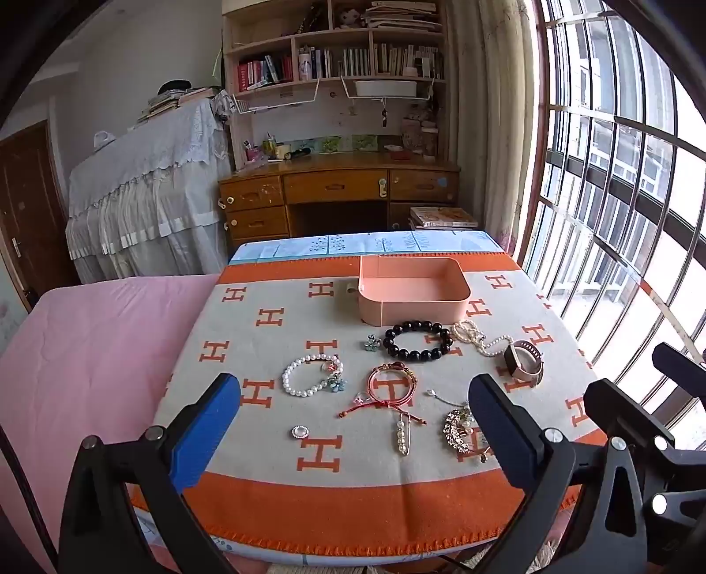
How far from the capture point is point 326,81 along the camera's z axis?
1.066 m

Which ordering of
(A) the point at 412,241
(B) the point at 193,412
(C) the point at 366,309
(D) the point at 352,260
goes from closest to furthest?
(B) the point at 193,412, (C) the point at 366,309, (D) the point at 352,260, (A) the point at 412,241

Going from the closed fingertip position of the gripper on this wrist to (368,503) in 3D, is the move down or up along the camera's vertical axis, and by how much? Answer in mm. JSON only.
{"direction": "down", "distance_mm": 165}

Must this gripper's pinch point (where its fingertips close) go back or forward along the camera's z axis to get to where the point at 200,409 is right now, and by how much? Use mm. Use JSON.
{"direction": "back", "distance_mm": 52}

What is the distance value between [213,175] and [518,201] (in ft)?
4.664

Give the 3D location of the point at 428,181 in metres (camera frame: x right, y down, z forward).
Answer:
(0.356, -0.547, 1.135)

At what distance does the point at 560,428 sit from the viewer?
23.6cm

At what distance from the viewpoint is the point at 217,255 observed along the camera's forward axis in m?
1.365

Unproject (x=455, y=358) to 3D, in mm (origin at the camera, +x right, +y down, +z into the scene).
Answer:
(144, 82, 350)

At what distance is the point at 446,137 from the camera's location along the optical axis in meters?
1.217

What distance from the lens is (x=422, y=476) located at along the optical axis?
230mm

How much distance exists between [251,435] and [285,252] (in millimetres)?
440

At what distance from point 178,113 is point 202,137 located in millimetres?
271

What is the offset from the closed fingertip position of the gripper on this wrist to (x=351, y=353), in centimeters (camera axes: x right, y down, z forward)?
(0.0, 3.9, 24.2)

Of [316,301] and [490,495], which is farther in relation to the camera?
[316,301]

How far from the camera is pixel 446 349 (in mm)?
352

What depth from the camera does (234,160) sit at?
4.328 ft

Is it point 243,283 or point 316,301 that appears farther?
point 243,283

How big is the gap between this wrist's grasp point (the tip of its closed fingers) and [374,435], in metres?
0.186

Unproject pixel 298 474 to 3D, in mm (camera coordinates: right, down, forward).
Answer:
(-55, 184, 239)

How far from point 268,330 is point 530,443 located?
39.9cm

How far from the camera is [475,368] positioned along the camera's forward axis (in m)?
0.333

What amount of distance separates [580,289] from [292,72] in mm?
1649

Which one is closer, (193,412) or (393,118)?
(193,412)

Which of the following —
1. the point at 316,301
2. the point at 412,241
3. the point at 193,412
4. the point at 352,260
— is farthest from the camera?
the point at 412,241

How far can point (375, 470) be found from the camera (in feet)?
0.786

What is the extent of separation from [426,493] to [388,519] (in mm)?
47
